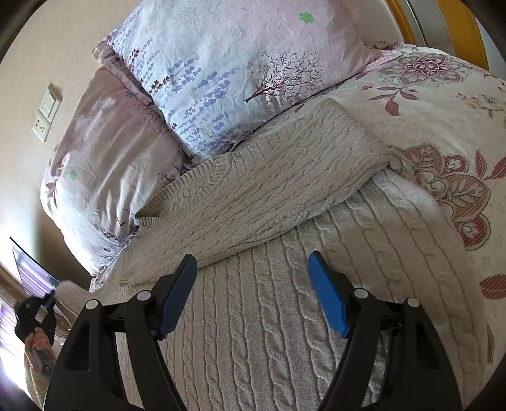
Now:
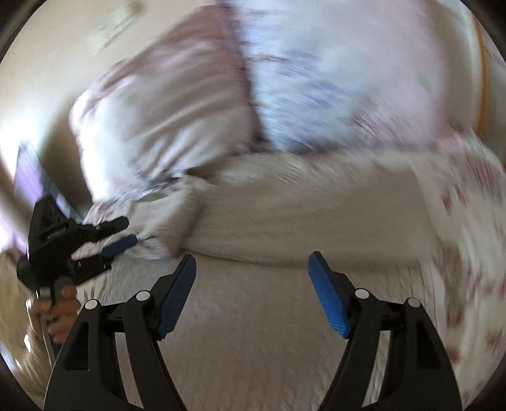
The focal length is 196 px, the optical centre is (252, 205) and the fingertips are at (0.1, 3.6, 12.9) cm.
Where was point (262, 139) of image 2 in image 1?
[190, 156]
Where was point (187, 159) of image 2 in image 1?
[133, 204]
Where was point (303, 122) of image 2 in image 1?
[212, 122]
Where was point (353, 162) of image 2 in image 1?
[273, 131]
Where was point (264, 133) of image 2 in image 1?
[188, 150]
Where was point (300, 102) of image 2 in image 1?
[202, 105]
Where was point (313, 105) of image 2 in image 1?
[213, 101]
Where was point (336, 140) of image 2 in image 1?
[254, 121]
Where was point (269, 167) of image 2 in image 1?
[197, 178]
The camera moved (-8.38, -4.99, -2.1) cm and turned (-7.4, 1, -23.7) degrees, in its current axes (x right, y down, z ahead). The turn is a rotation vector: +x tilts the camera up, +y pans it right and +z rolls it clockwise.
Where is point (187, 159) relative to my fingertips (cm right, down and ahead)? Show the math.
In image 1: (133, 204)
Lens distortion: too large to triangulate
Depth ≈ 33.1 cm
Right of the camera ≈ -11.8 cm
Down from the camera ≈ -8.4 cm
From the fingertips = (right, down, depth) − fingertips = (-11.8, -8.4, 33.1) − (0.1, 3.6, 12.9) = (-11.9, -12.0, 20.2) cm
If I closed now, would that point be between the fingertips? no
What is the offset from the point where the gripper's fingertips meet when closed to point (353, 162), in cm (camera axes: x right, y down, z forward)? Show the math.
In image 1: (273, 131)
Lens distortion: too large to triangulate
Depth ≈ 27.1 cm
Right of the camera ≈ 15.7 cm
Down from the camera ≈ -6.8 cm
From the fingertips = (right, down, depth) − fingertips = (15.7, -6.8, 27.1) − (0.1, 3.6, 12.9) = (15.6, -10.4, 14.2) cm
If I closed now, would that point be between the fingertips? no
